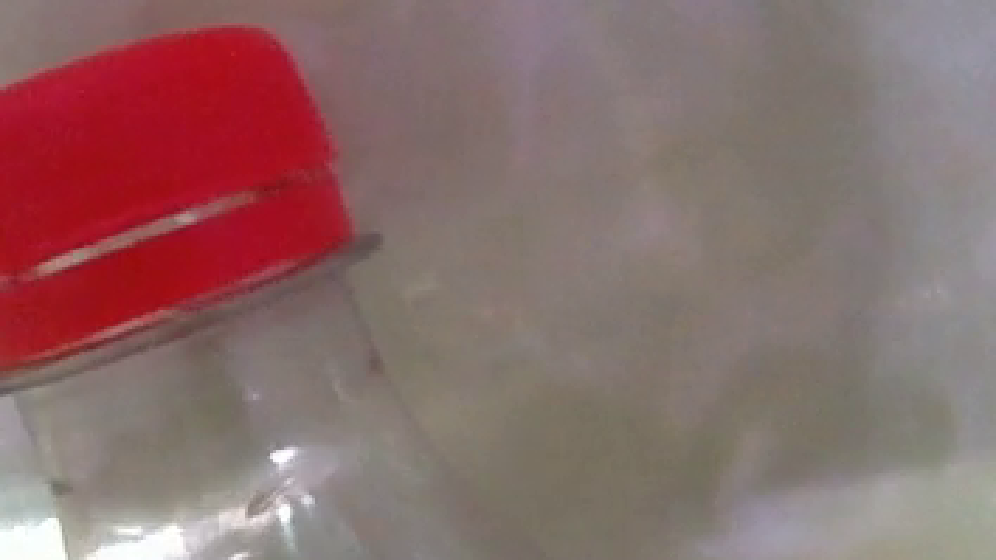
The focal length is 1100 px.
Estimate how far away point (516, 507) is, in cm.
10.9
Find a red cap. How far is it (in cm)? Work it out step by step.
Location: (144, 178)
Endpoints: (78, 62), (169, 310)
Span in the image = sqrt((169 - 78)^2 + (310 - 62)^2) = 264 px
Real span ≈ 1.8 cm
Depth = focal length * real span / span in the image = 1100 * 1.8 / 264 = 7.5 cm
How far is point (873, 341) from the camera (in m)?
0.104
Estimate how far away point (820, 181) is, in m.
0.099
